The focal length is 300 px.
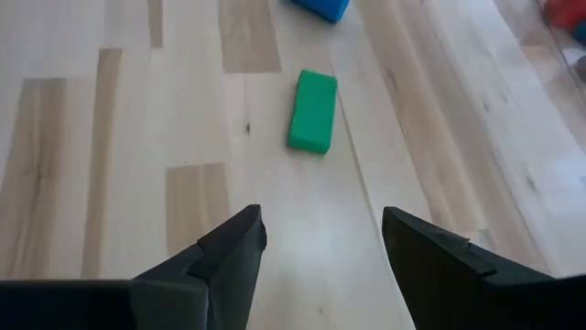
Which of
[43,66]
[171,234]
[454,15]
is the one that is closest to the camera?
[171,234]

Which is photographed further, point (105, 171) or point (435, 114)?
point (435, 114)

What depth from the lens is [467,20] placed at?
12.31 inches

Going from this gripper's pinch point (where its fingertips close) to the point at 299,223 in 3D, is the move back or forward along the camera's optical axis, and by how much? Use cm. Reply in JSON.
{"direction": "forward", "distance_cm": 8.4}

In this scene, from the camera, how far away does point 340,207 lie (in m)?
0.203

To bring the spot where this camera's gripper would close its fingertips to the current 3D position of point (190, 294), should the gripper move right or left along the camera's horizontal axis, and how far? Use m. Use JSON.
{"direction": "left", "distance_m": 0.029}

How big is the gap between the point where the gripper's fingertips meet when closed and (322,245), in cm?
8.7

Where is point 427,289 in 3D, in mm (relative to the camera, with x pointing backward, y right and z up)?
(-78, 34, -32)

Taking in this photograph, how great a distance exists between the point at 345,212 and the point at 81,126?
18.1cm

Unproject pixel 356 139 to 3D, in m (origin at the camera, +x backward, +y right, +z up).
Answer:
(-0.227, 0.045, 0.021)

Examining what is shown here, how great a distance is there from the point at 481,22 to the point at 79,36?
0.375m

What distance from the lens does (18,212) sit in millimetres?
165

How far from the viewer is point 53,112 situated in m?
0.192

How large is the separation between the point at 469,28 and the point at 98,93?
1.130 feet

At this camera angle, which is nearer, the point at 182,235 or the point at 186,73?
the point at 182,235

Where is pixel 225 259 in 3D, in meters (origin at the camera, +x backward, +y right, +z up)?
(-0.067, -0.016, -0.021)

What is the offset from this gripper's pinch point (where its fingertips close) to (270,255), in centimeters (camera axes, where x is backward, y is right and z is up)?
(-7.3, -2.6, -3.5)

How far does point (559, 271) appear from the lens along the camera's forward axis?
214mm

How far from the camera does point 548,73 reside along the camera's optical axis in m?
0.301

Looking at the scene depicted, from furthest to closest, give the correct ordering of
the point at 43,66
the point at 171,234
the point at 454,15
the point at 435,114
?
the point at 454,15 → the point at 435,114 → the point at 43,66 → the point at 171,234

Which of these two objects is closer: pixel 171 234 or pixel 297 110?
pixel 171 234

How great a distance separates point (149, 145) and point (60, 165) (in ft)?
0.168

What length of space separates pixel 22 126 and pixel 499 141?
351 millimetres

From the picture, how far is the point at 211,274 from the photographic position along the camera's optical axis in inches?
2.38

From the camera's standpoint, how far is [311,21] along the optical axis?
0.269 m

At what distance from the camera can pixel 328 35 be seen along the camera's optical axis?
10.47 inches

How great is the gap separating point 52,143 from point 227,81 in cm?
11.9
